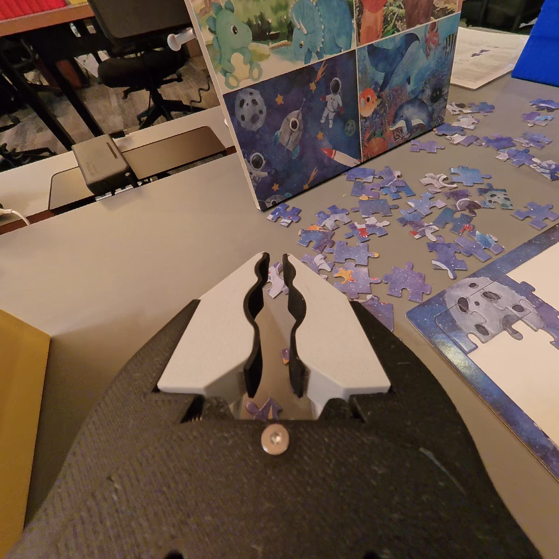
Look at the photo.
> Depth to the grey table near (151, 242), please. No need to be exact.
26 centimeters
> How far does the camera sit from the upright picture box near (302, 120)? No need to be exact.
24 centimeters
> am i right that the point at (523, 113) is further from camera than the point at (37, 492)
Answer yes or no.
yes
> Which is closest to the camera between the puzzle tray near (454, 348) and the point at (251, 357)?
the point at (251, 357)
> Estimate the distance from the camera to the point at (35, 238). No need to be exact.
28 centimeters
